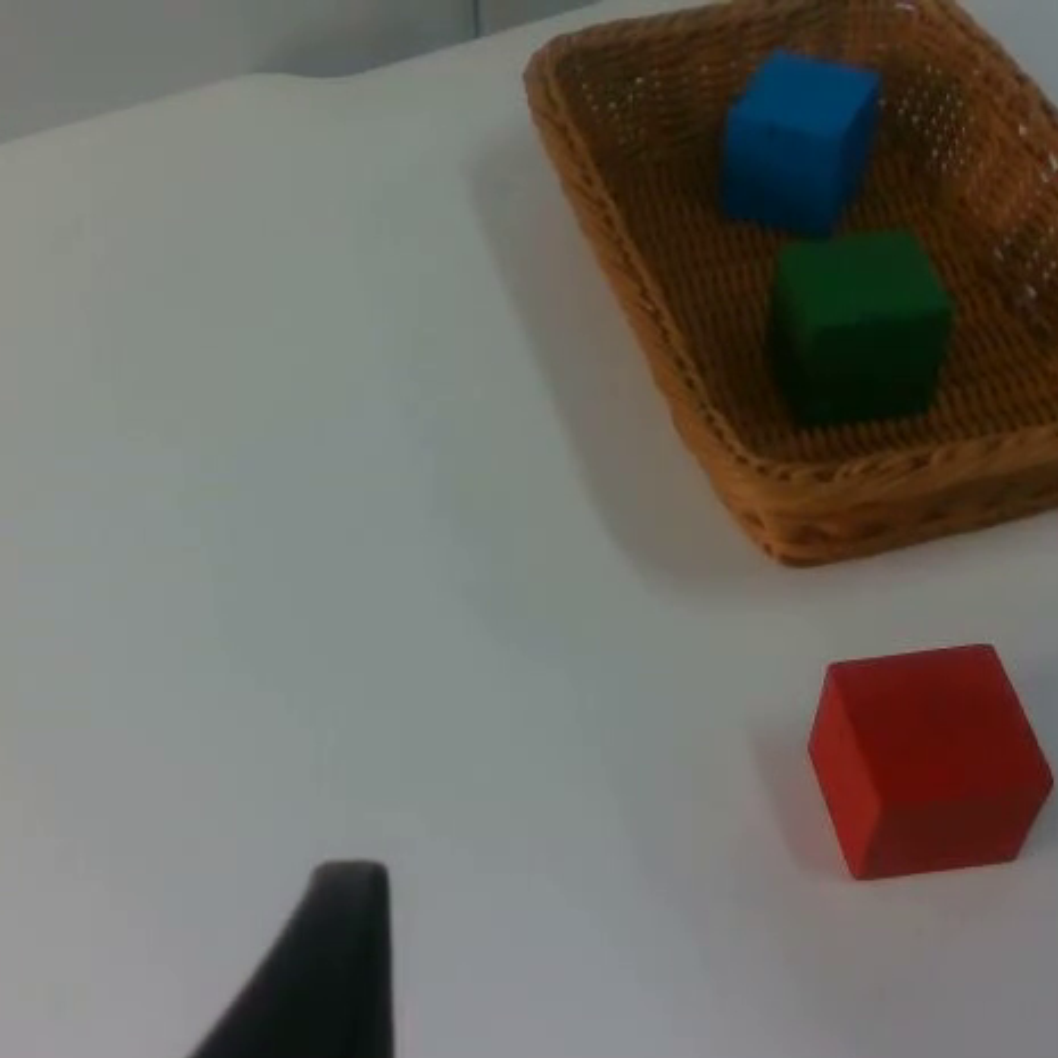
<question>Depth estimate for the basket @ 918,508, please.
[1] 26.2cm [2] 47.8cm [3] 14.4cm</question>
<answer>[2] 47.8cm</answer>
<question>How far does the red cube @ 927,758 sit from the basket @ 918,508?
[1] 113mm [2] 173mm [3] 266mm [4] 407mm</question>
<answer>[1] 113mm</answer>
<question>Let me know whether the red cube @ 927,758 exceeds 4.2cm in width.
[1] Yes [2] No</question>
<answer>[1] Yes</answer>
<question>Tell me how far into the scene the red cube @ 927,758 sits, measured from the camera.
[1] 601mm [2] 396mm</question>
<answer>[2] 396mm</answer>
